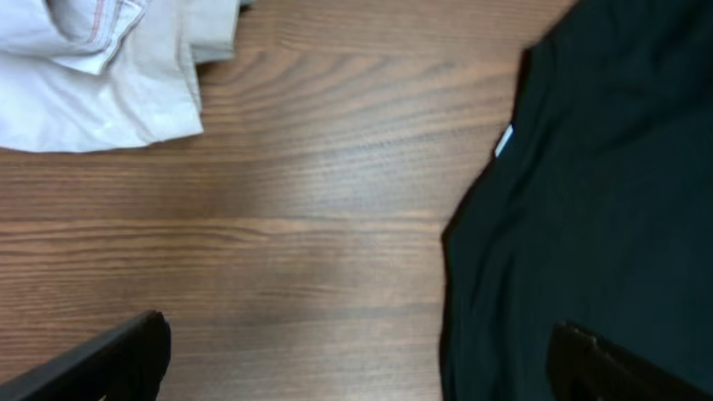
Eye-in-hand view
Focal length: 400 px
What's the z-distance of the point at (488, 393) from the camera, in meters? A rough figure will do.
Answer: About 0.32 m.
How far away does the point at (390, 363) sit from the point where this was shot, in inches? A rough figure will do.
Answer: About 12 in.
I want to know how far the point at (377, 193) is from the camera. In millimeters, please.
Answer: About 304 mm.
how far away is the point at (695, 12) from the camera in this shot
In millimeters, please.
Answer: About 339 mm.
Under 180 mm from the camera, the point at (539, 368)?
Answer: No.
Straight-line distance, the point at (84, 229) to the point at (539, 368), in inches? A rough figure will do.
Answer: About 14 in.
